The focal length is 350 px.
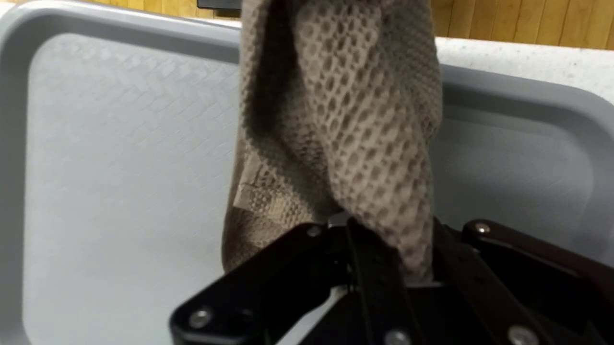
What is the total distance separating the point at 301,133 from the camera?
0.458 ft

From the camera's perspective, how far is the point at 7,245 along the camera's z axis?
26.9 centimetres

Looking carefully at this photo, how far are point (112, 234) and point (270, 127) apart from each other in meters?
0.191

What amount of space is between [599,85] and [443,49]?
0.089m

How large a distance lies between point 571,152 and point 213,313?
216 millimetres

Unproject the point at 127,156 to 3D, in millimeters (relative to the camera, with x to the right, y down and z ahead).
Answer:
(-130, -8, 249)

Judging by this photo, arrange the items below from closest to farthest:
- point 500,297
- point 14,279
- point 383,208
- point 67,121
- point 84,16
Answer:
1. point 500,297
2. point 383,208
3. point 84,16
4. point 67,121
5. point 14,279

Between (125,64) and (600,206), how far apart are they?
308 millimetres

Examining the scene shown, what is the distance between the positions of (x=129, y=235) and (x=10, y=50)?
14.9 centimetres

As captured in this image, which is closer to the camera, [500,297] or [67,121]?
[500,297]

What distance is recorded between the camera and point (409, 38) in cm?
12.8

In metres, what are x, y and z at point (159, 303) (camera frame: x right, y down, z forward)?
(-0.115, 0.102, 0.267)

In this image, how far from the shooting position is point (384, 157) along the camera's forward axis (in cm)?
10.8

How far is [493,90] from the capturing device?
0.626 feet

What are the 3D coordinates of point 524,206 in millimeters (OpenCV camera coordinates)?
(130, 23, 213)

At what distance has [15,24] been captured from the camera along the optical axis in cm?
23.0

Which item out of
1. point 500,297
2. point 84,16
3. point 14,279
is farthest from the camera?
point 14,279

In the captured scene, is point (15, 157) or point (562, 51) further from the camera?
point (15, 157)

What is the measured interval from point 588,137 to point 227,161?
8.49 inches

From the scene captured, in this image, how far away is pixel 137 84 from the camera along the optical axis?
0.238 metres

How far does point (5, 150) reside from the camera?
253 millimetres

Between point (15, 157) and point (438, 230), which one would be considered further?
point (15, 157)

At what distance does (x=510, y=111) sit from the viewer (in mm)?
201
